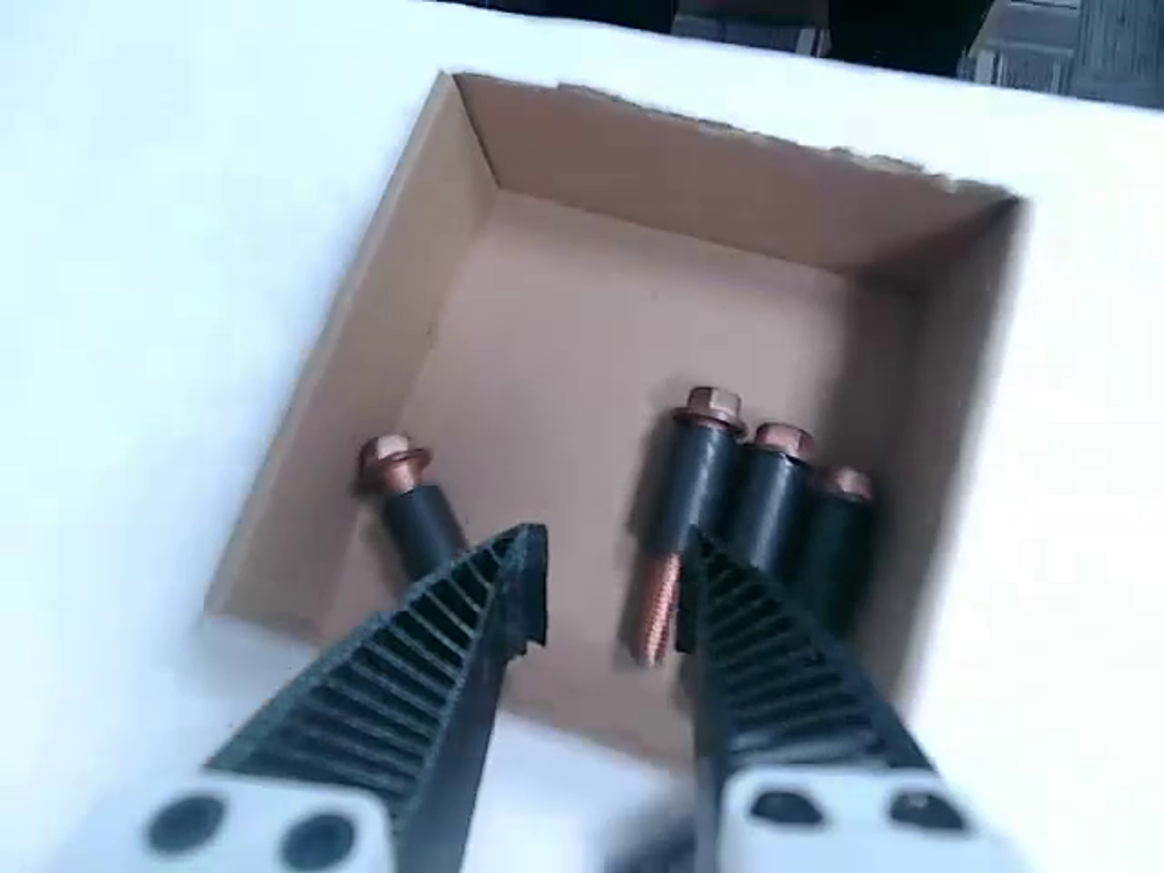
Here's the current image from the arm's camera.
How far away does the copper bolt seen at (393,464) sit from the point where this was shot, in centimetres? Roughly 22.3 cm from the viewpoint.
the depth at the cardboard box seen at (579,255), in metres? Looks like 0.252 m.
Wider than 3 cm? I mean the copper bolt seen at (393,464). No
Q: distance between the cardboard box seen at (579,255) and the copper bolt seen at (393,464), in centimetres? Estimated: 8.6 cm.
